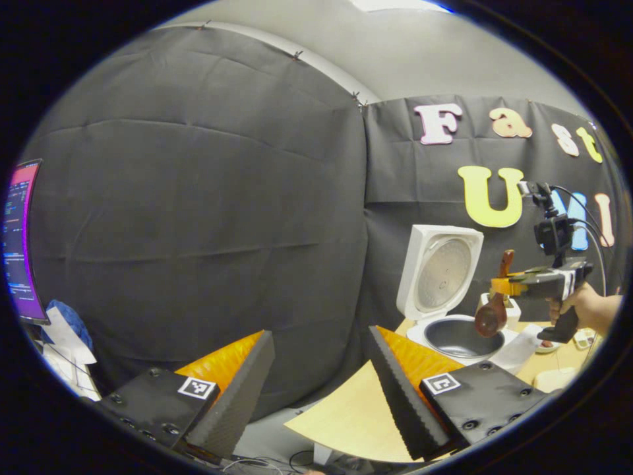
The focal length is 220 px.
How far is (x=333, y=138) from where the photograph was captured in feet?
3.212

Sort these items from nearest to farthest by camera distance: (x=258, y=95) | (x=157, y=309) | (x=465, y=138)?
(x=157, y=309) < (x=258, y=95) < (x=465, y=138)

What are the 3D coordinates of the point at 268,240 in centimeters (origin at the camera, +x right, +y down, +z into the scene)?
(-16.5, 1.2, 71.4)

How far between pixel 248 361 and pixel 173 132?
629mm

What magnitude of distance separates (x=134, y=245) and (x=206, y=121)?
1.474 ft

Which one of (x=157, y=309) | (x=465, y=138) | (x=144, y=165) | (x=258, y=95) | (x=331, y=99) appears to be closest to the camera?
(x=144, y=165)

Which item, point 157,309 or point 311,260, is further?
point 311,260

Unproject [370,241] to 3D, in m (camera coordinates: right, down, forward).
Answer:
(0.299, 0.023, 1.144)

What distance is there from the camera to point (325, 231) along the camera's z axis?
93.2 centimetres

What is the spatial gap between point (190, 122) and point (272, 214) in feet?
1.489

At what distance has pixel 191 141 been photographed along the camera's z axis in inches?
18.16

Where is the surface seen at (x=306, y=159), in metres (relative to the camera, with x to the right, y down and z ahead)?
(-0.040, -0.373, 0.838)

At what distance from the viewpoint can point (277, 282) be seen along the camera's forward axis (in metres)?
0.746

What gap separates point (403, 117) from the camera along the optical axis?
3.437 feet

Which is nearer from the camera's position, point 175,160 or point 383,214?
point 175,160

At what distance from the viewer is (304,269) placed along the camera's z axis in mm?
845

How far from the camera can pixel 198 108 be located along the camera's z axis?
450 millimetres

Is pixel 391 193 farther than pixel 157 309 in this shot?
Yes

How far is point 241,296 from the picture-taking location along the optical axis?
63.5 cm

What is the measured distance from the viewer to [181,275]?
486 millimetres

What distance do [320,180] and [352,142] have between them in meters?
0.441

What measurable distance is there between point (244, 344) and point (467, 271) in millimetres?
598

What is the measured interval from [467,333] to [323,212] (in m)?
0.767
